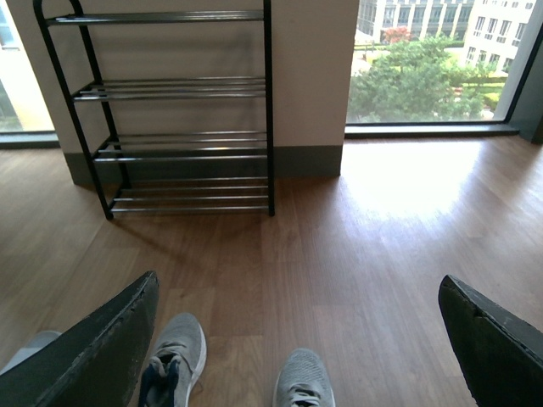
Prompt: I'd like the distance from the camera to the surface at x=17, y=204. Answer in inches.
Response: 42.8 inches

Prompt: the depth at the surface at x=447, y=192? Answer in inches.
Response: 46.5 inches

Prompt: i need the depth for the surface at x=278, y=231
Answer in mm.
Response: 973 millimetres

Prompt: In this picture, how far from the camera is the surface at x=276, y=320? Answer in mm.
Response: 715 millimetres

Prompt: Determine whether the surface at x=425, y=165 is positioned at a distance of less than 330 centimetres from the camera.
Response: Yep

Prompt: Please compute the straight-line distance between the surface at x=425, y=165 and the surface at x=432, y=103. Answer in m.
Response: 0.408 metres

